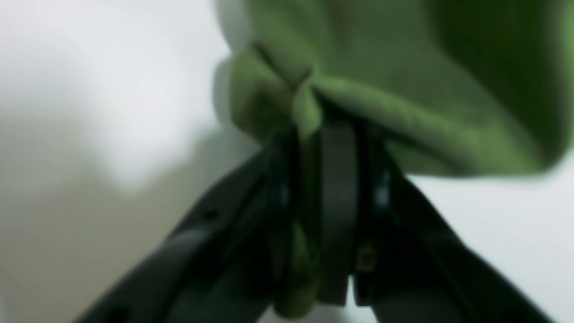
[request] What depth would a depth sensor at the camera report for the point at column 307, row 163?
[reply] 10.3 cm
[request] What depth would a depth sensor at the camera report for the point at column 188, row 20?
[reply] 15.2 cm
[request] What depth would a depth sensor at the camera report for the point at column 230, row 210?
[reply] 8.5 cm
